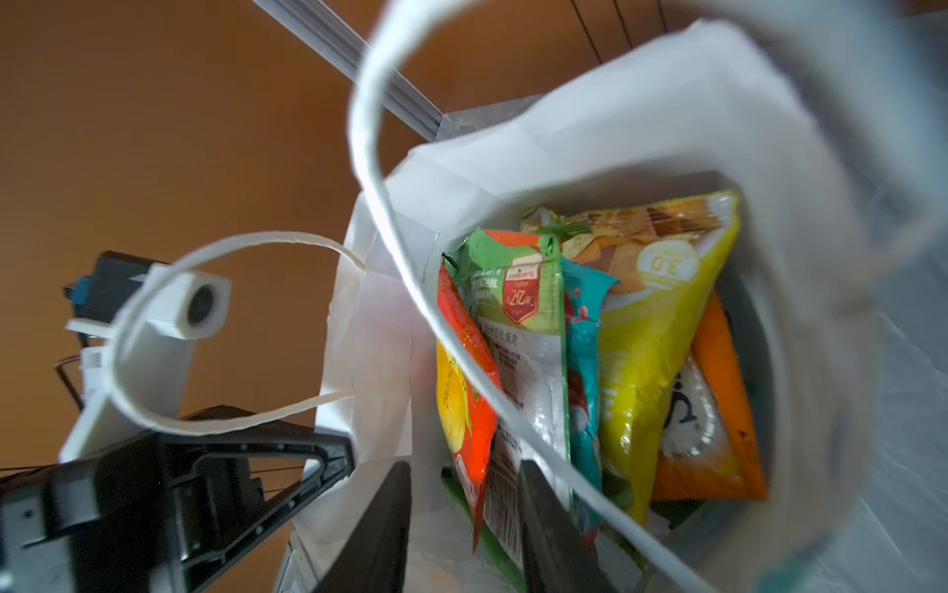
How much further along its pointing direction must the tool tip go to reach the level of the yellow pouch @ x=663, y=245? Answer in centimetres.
7.2 cm
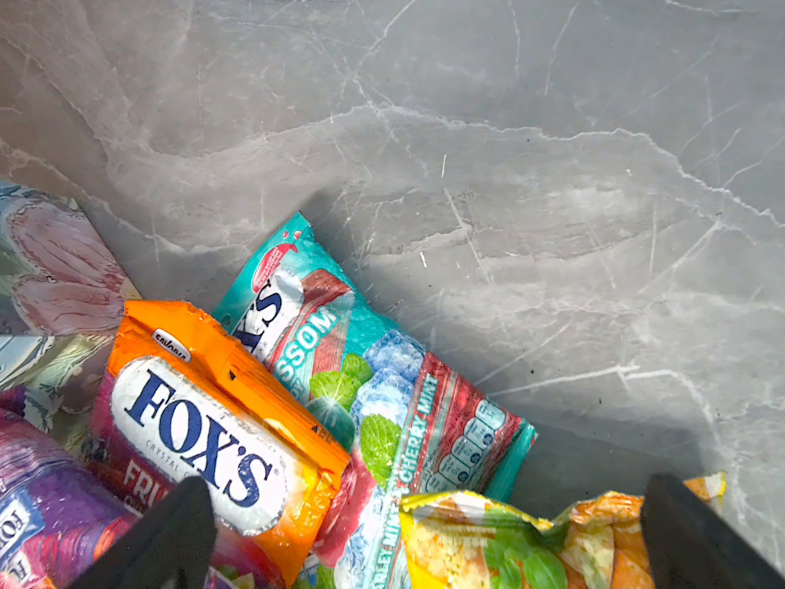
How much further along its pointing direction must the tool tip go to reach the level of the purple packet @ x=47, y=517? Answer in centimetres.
5.5 cm
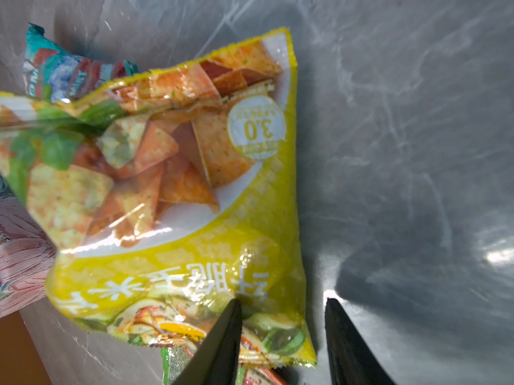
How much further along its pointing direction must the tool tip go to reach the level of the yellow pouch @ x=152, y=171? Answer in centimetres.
1.0 cm
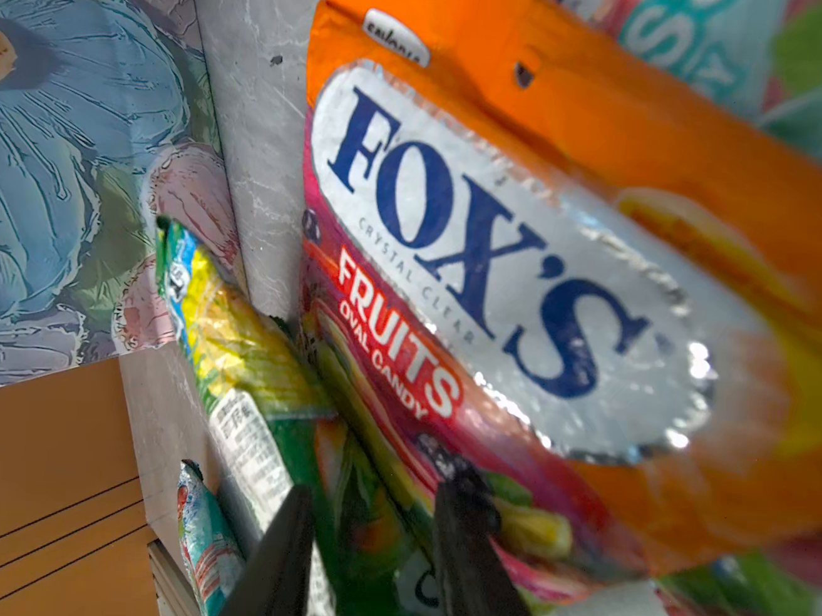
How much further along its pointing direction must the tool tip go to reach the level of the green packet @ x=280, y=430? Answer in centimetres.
2.3 cm
